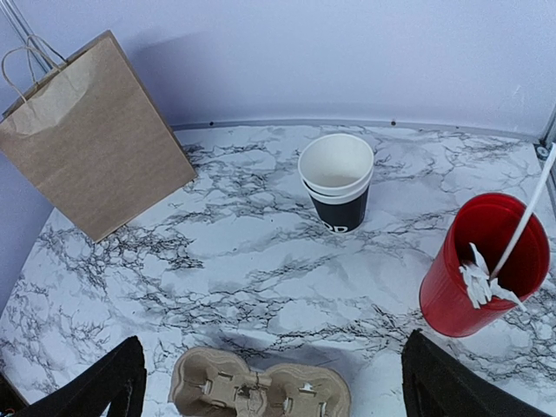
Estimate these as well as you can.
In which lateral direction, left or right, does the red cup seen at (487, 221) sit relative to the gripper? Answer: right
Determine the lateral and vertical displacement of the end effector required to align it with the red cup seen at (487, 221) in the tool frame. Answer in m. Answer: right 0.224 meters, down 0.038 meters
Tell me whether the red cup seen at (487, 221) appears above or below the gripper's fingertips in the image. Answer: above
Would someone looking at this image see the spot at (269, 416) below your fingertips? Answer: yes
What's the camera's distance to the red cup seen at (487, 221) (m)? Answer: 0.254 meters
